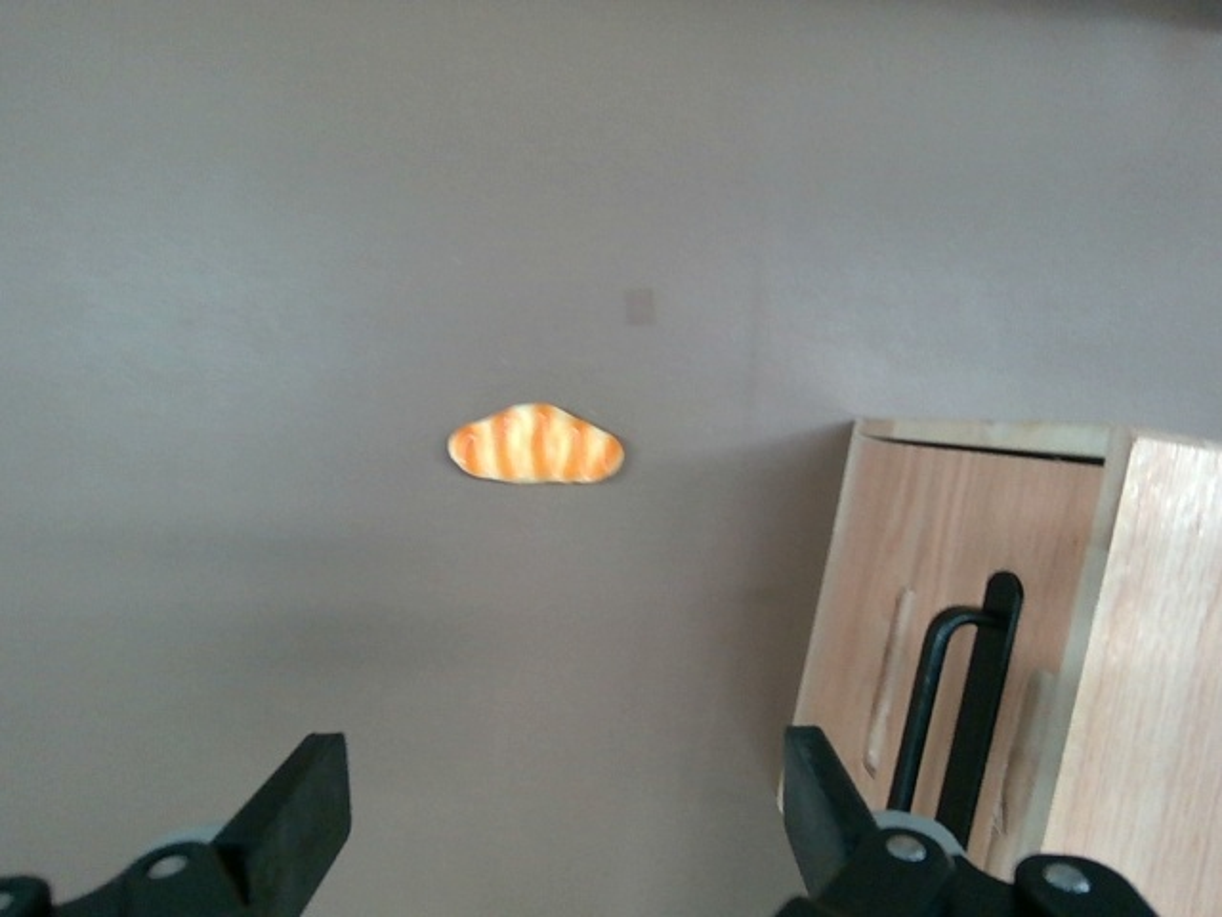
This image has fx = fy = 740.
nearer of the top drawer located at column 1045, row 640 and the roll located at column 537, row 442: The top drawer
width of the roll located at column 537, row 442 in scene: 2.4 in
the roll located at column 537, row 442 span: 5.4 in
